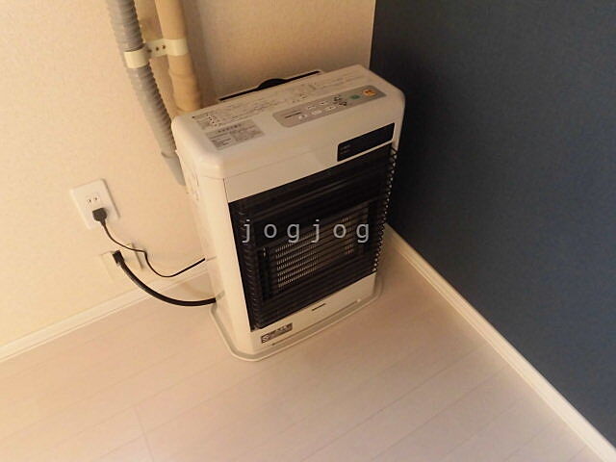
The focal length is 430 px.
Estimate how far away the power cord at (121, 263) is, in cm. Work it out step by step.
Edge pixels: (92, 211), (215, 302)
Actual size: about 39.0 cm
Apparent size = sqrt((215 - 92)^2 + (302 - 211)^2) = 153 px
Depth = focal length * actual size / apparent size = 430 * 39.0 / 153 = 109.6 cm
